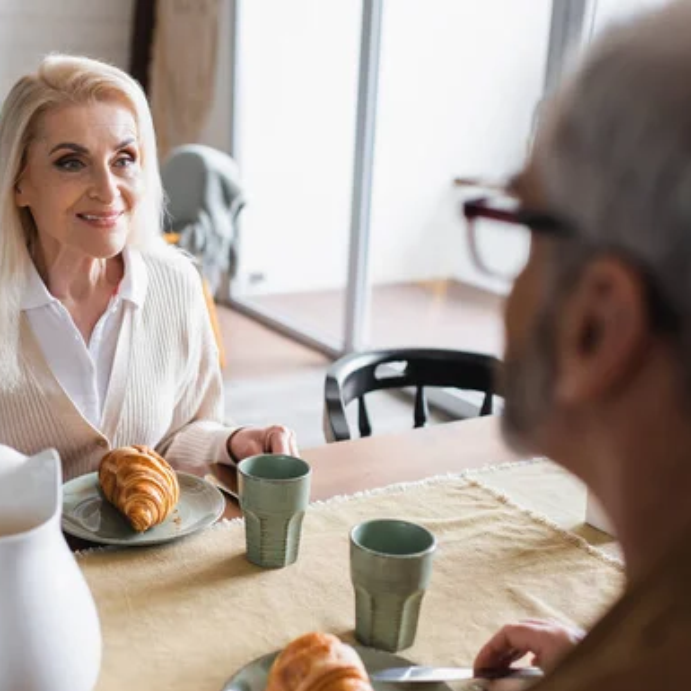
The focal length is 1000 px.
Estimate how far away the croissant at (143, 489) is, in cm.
114.6
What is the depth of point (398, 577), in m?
0.91
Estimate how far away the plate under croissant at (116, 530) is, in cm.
117.7
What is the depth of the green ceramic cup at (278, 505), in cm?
105.6
